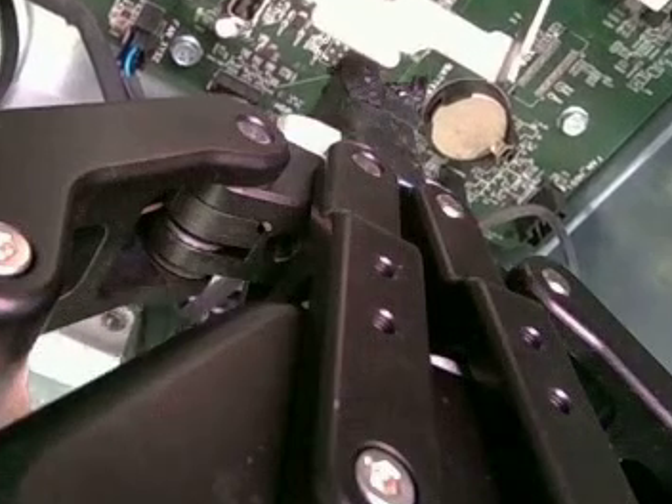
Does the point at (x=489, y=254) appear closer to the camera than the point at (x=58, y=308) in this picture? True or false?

False.

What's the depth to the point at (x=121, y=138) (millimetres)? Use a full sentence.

Relative to the camera, the point at (x=121, y=138) sits at a depth of 95 mm.

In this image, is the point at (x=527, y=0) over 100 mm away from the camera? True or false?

True.

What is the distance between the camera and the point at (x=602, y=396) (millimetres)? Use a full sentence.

The distance from the camera to the point at (x=602, y=396) is 110 mm.

